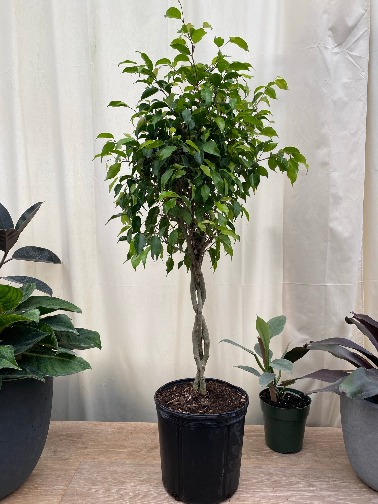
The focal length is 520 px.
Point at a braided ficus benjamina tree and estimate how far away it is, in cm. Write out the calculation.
Position in the image: (193, 161)
Edges: (196, 388), (208, 25)
Apparent span = √((208 - 196)² + (388 - 25)²) = 363 px
Real span ≈ 91.0 cm
Depth = focal length × real span / apparent span = 520 × 91.0 / 363 = 130.4 cm
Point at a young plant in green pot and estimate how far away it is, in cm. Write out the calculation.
Position in the image: (276, 393)
Edges: (259, 317), (290, 452)
Apparent span = √((290 - 259)² + (452 - 317)²) = 139 px
Real span ≈ 41.5 cm
Depth = focal length × real span / apparent span = 520 × 41.5 / 139 = 155.3 cm
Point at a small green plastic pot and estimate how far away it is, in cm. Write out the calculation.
Position in the image: (284, 426)
Edges: (280, 389), (286, 452)
Apparent span = √((286 - 280)² + (452 - 389)²) = 63 px
Real span ≈ 19.1 cm
Depth = focal length × real span / apparent span = 520 × 19.1 / 63 = 157.7 cm
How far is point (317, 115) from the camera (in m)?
1.632
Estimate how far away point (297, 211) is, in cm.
167.5
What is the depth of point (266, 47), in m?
1.677
